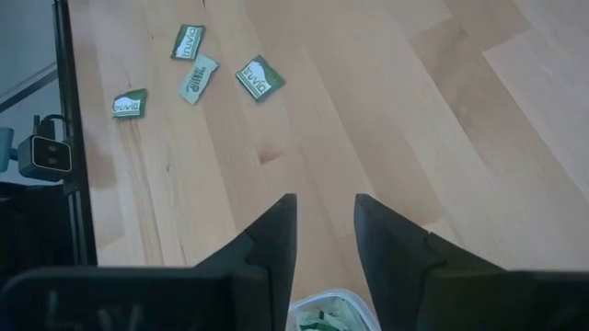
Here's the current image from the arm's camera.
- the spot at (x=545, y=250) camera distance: 22.1 centimetres
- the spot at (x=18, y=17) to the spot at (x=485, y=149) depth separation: 171.5 centimetres
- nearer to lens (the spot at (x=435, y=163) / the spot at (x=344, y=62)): the spot at (x=435, y=163)
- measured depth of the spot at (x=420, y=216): 25.4 centimetres
